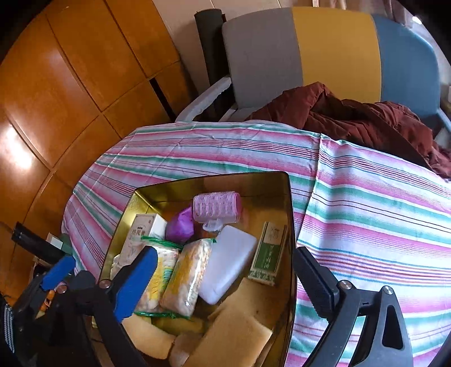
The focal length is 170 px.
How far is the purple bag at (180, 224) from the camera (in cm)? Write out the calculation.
Actual span ≈ 3.8 cm
Edges: (174, 216), (190, 237)
Span in pixels = √((190 − 174)² + (237 − 216)²) = 26 px
Depth = focal length × actual span ÷ span in pixels = 170 × 3.8 ÷ 26 = 24.8 cm
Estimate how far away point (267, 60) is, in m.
0.601
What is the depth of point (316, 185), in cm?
24.2
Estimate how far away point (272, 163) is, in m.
0.294
